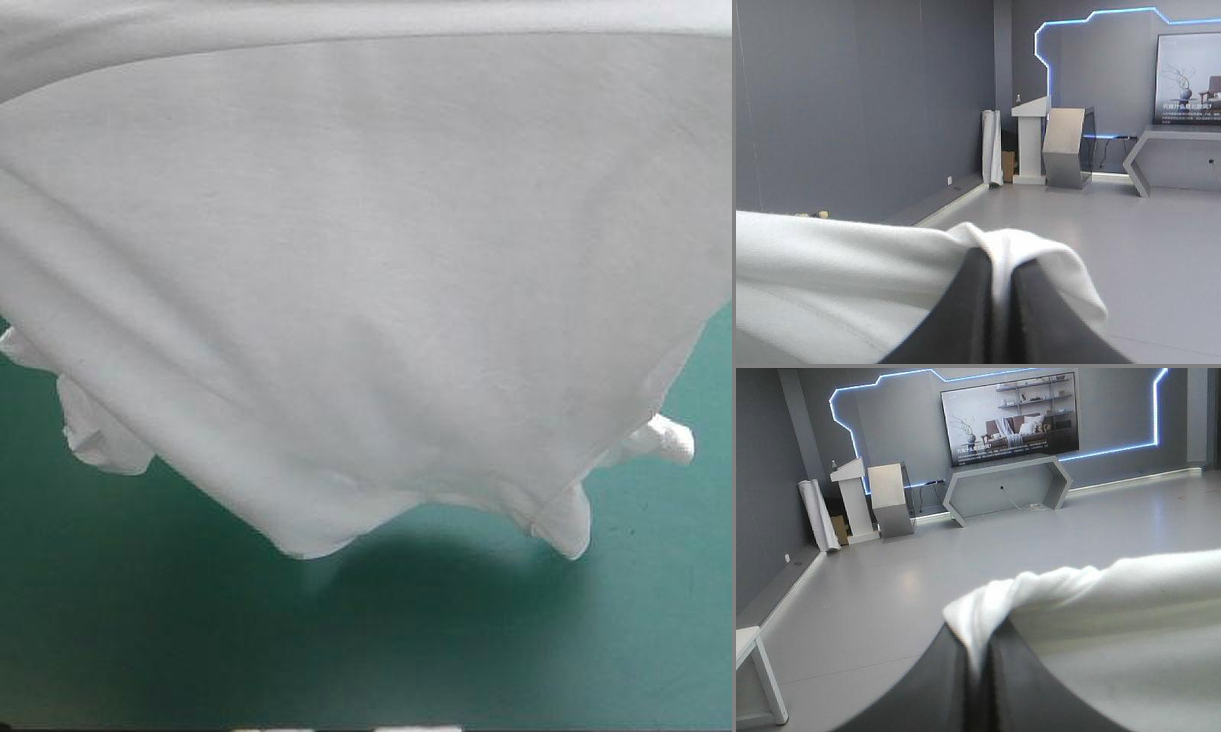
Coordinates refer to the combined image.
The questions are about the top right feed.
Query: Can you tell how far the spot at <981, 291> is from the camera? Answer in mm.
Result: around 95 mm
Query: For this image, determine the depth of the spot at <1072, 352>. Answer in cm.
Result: around 7.1 cm
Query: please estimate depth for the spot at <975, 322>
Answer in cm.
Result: around 8.3 cm
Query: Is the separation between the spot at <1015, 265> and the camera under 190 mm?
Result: yes
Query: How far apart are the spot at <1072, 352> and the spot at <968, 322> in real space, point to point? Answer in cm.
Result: around 2.0 cm
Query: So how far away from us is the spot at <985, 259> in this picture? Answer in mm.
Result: around 110 mm
